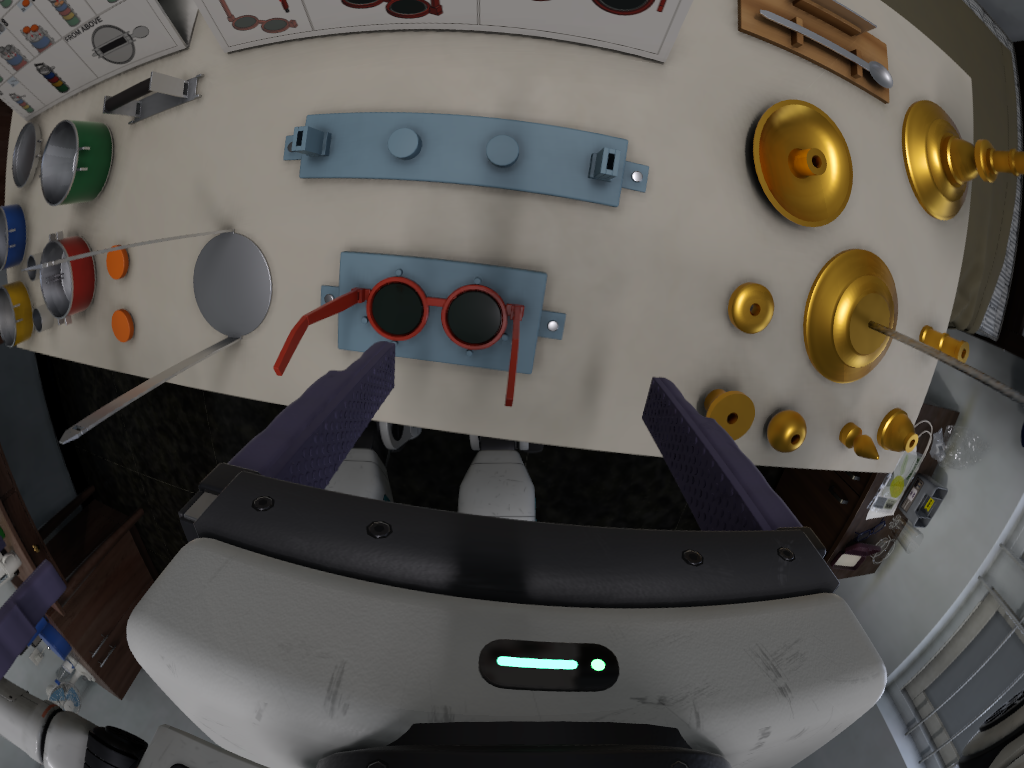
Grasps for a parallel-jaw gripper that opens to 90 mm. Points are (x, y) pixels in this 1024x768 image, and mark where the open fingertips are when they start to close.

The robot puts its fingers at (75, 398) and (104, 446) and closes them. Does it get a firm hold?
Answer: Yes

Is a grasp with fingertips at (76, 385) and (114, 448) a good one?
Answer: Yes

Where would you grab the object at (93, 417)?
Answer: [[86, 397], [108, 432]]

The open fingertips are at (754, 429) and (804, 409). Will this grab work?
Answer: Yes

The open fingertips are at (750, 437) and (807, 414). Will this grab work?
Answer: Yes

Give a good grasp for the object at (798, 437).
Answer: [[760, 448], [798, 401]]

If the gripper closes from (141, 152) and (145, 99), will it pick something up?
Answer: No

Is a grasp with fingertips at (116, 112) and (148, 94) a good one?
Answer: No

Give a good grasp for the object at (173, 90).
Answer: [[130, 129], [133, 79]]

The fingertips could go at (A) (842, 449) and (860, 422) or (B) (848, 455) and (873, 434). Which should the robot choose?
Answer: B

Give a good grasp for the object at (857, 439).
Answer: [[844, 462], [876, 425]]

